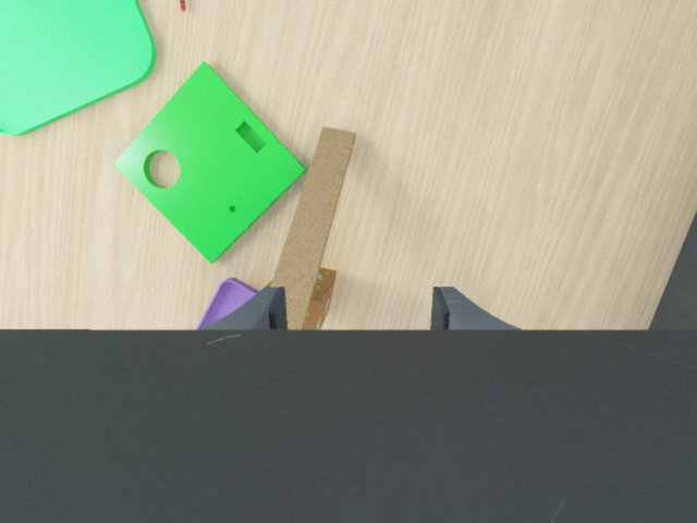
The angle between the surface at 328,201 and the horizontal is 41°.
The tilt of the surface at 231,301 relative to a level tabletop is 0°.
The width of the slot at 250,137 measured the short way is 0.7 inches.
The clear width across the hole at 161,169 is 1.9 inches.
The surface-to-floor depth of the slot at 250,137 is 0.6 inches.
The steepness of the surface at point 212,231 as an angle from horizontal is 0°.
